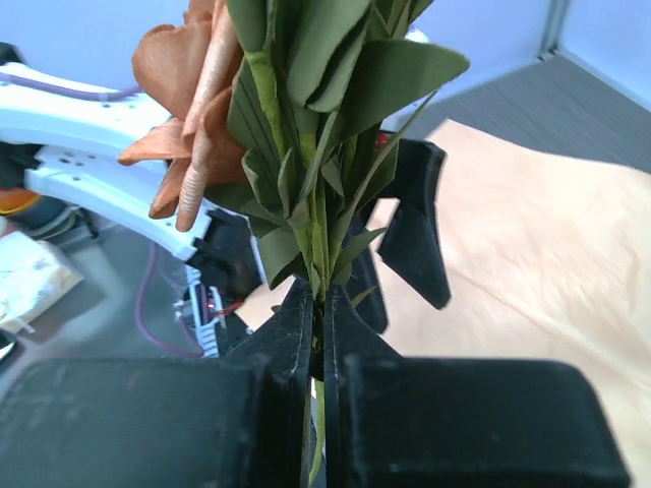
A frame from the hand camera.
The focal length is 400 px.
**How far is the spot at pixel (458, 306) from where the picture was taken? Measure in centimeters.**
Roughly 54.0 centimeters

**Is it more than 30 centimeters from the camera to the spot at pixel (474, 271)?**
Yep

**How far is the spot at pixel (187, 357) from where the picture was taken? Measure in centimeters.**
Roughly 58.3 centimeters

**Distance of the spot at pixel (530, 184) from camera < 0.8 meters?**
Yep

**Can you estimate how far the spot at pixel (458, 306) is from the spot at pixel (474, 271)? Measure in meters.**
Roughly 0.060 meters

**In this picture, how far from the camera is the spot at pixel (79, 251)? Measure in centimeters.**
Roughly 75.9 centimeters

